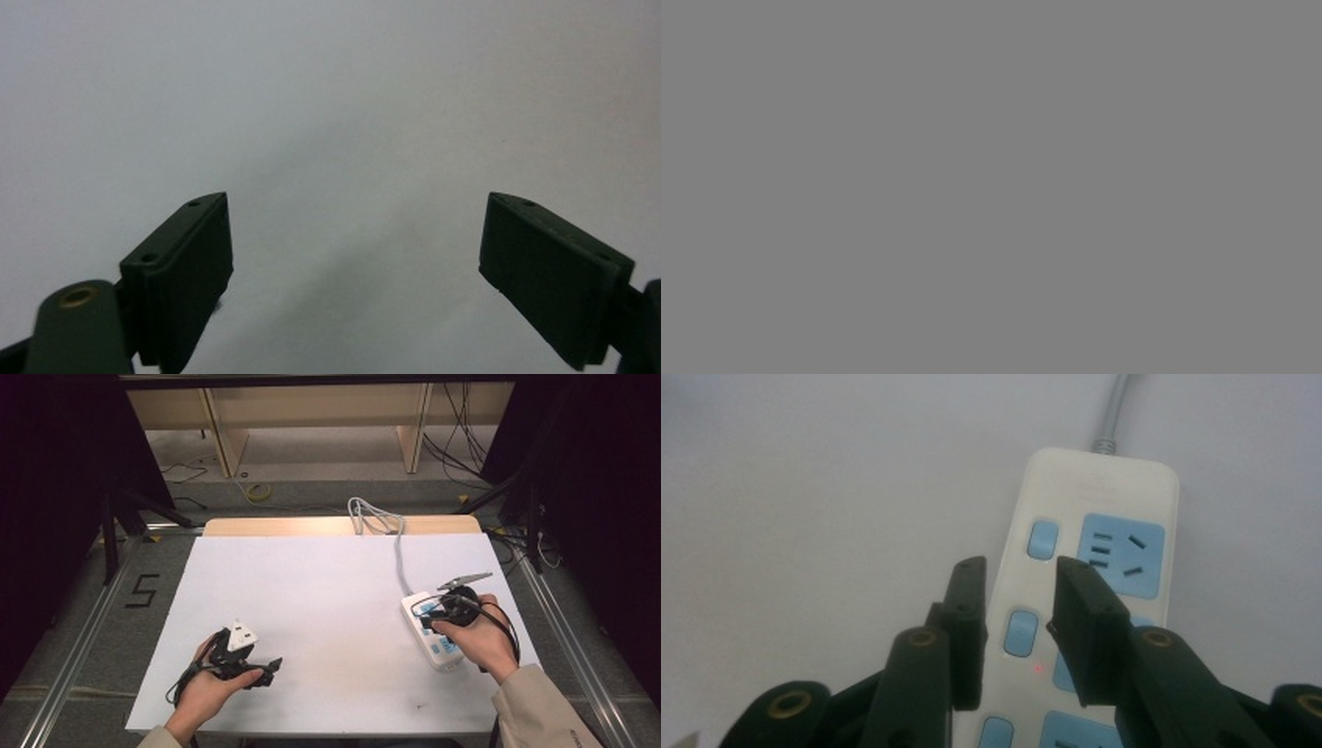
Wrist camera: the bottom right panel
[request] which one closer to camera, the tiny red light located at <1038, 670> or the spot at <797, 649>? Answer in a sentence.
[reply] The tiny red light located at <1038, 670> sits closer.
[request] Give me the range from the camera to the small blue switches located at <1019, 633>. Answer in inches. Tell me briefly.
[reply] About 5.4 inches.
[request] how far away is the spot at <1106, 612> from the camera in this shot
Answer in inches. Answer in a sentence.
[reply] That's 2.8 inches.
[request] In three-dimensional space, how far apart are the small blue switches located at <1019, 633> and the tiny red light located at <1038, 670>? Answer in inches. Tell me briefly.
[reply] 0.6 inches
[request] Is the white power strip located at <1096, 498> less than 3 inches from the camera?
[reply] No
